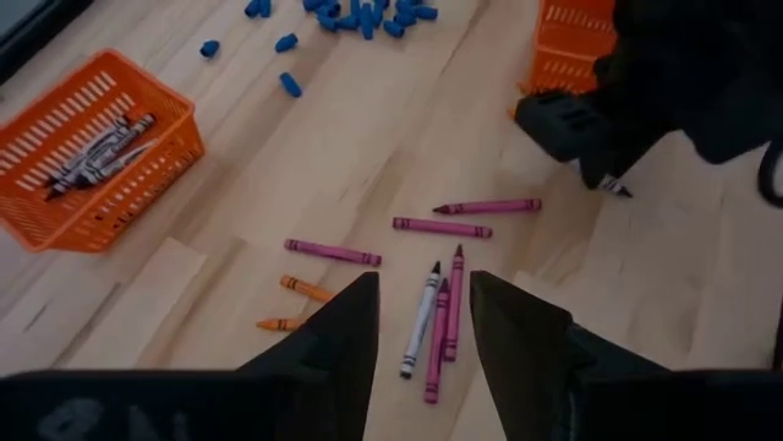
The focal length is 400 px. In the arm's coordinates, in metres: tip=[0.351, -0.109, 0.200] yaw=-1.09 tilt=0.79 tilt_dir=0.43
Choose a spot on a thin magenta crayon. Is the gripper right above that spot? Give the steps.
Thin magenta crayon: pixel (442, 300)
Going straight down, the gripper lands at: (397, 368)
Gap right in the image ≈ 0.034 m
Gap up in the image ≈ 0.049 m
Image right, in the arm's axes = (cos(yaw), sin(yaw)) = (cos(-1.09), sin(-1.09)) = (0.462, -0.887)
Image up, in the arm's axes = (-sin(yaw), cos(yaw)) = (0.887, 0.462)
Move = gap right × image right + gap up × image up = 0.034 × (0.462, -0.887) + 0.049 × (0.887, 0.462) = (0.059, -0.008) m
Goal = tip + move = (0.351, -0.109) + (0.059, -0.008) = (0.410, -0.117) m
Distance to move = √(0.059² + (-0.008)²) = 0.060 m
Lined up (within 0.02 m)? 0.060 ≥ 0.02, so no
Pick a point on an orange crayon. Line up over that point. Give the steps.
Orange crayon: pixel (316, 293)
Going straight down, the gripper lands at: (397, 368)
Gap right in the image ≈ -0.063 m
Gap up in the image ≈ 0.054 m
Image right, in the arm's axes = (cos(yaw), sin(yaw)) = (cos(-1.09), sin(-1.09)) = (0.462, -0.887)
Image up, in the arm's axes = (-sin(yaw), cos(yaw)) = (0.887, 0.462)
Move = gap right × image right + gap up × image up = -0.063 × (0.462, -0.887) + 0.054 × (0.887, 0.462) = (0.019, 0.081) m
Goal = tip + move = (0.351, -0.109) + (0.019, 0.081) = (0.370, -0.028) m
Distance to move = √(0.019² + 0.081²) = 0.083 m
Lined up before moving (within 0.02 m)? 0.083 ≥ 0.02, so no
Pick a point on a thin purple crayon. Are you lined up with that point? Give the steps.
Thin purple crayon: pixel (529, 206)
Going straight down, the gripper lands at: (397, 368)
Gap right in the image ≈ 0.112 m
Gap up in the image ≈ 0.129 m
Image right, in the arm's axes = (cos(yaw), sin(yaw)) = (cos(-1.09), sin(-1.09)) = (0.462, -0.887)
Image up, in the arm's axes = (-sin(yaw), cos(yaw)) = (0.887, 0.462)
Move = gap right × image right + gap up × image up = 0.112 × (0.462, -0.887) + 0.129 × (0.887, 0.462) = (0.166, -0.040) m
Goal = tip + move = (0.351, -0.109) + (0.166, -0.040) = (0.517, -0.149) m
Distance to move = √(0.166² + (-0.040)²) = 0.171 m
Lined up (within 0.02 m)? 0.171 ≥ 0.02, so no
